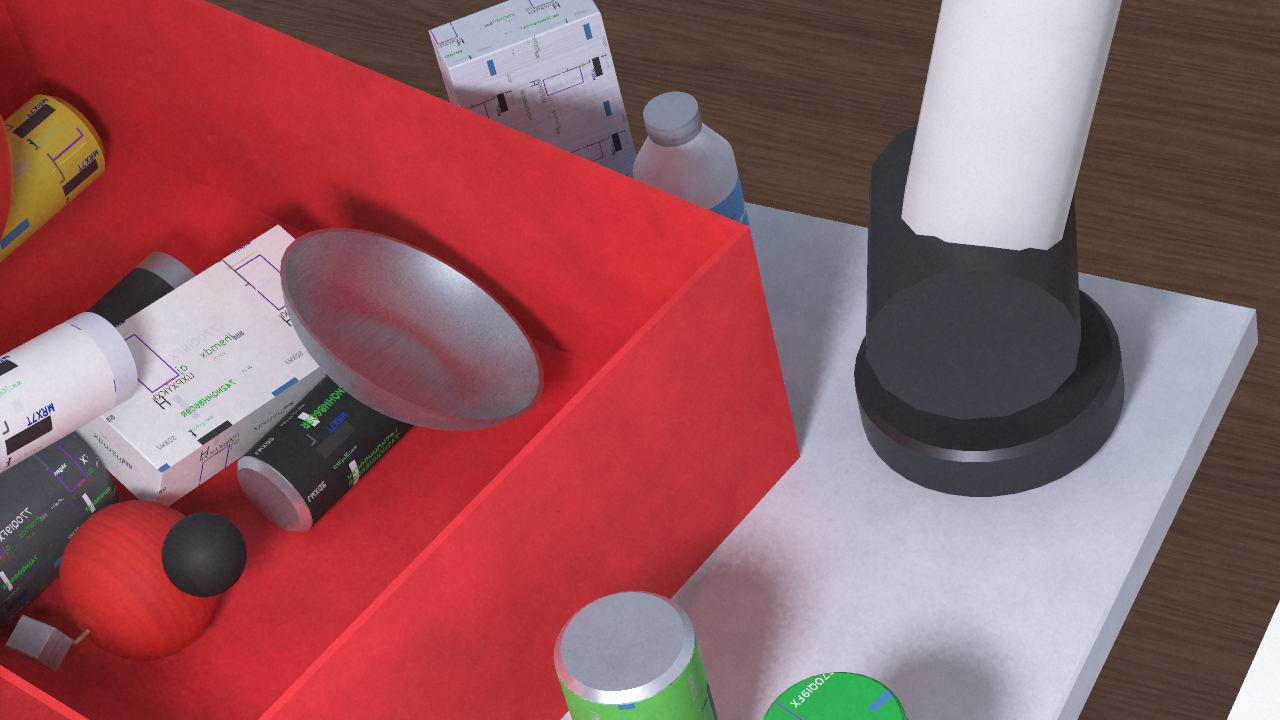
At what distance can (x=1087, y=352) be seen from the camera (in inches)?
63.30

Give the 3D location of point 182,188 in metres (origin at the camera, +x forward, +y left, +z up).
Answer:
(1.886, 0.279, 0.105)

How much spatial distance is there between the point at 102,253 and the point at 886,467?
0.523 m

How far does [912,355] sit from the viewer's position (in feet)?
5.048

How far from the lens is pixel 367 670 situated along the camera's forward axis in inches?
55.29

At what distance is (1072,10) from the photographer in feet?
4.585

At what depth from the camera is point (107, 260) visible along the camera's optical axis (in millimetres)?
1852

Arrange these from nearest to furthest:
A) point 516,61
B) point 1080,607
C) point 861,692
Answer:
point 861,692, point 1080,607, point 516,61

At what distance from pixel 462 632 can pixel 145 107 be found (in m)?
0.542

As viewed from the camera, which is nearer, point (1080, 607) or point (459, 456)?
point (1080, 607)

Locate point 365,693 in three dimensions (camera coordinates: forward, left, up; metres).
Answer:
(1.410, 0.125, -0.152)

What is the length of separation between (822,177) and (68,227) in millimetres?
1341

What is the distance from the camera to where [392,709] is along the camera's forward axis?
1.431 metres

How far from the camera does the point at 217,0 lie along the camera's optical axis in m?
3.499

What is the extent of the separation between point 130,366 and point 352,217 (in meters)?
0.220

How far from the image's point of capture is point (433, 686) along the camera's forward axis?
4.758ft

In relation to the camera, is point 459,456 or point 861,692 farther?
point 459,456
